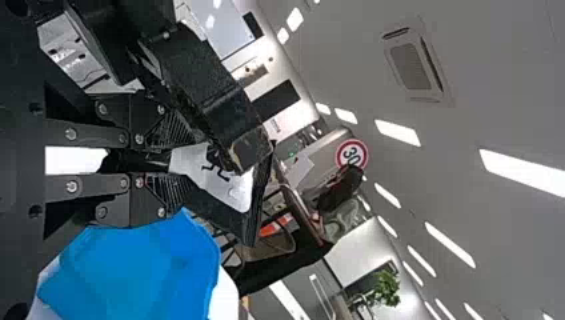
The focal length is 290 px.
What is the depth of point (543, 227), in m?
2.628
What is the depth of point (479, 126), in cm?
262.9
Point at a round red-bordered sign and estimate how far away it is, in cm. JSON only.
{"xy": [352, 155], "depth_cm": 372.8}
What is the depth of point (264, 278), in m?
1.945
